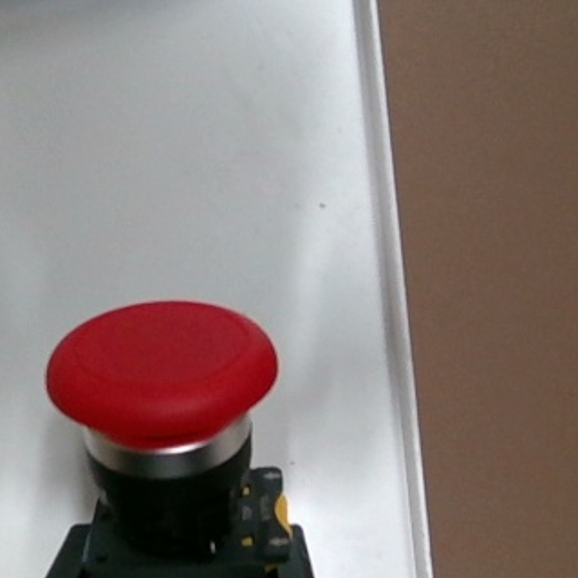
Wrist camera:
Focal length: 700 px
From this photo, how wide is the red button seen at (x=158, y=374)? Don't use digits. Four centimetres
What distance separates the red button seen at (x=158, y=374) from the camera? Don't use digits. Eleven centimetres
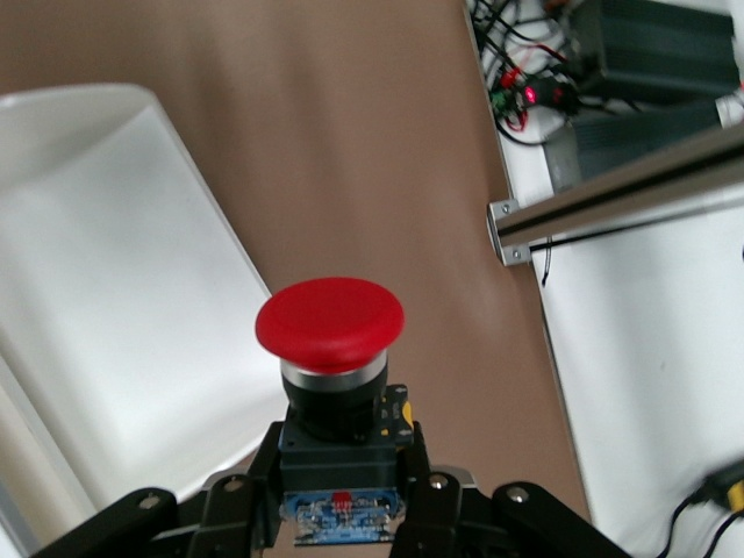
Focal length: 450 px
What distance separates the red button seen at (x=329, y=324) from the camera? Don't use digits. Eleven centimetres
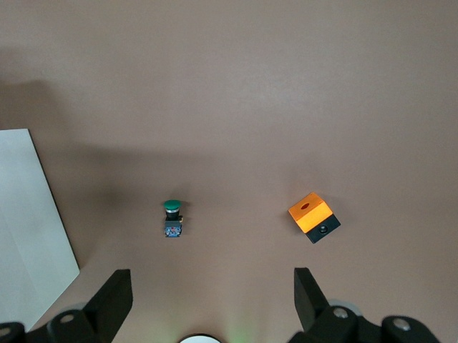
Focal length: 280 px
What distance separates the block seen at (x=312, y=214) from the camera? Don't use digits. Fifty-seven centimetres
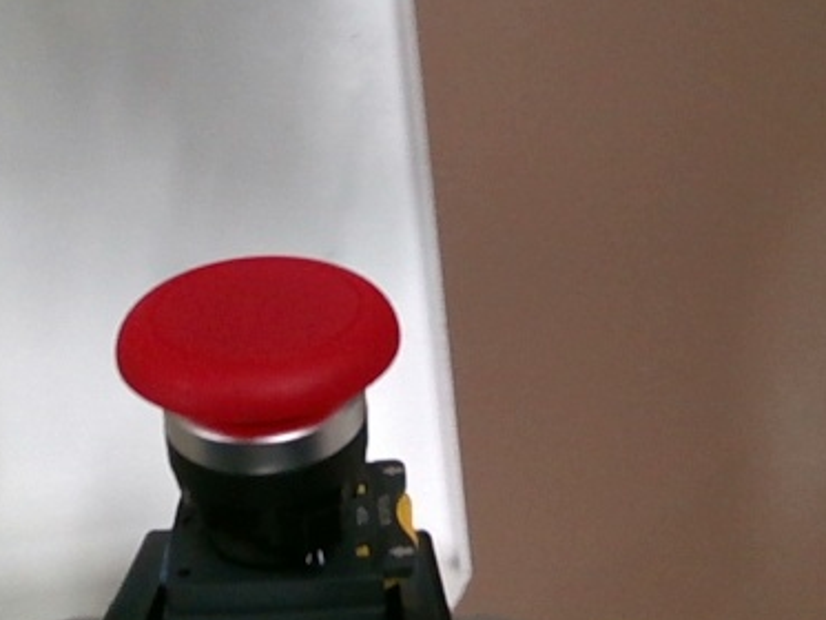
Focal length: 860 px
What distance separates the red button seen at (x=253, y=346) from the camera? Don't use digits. Eleven centimetres
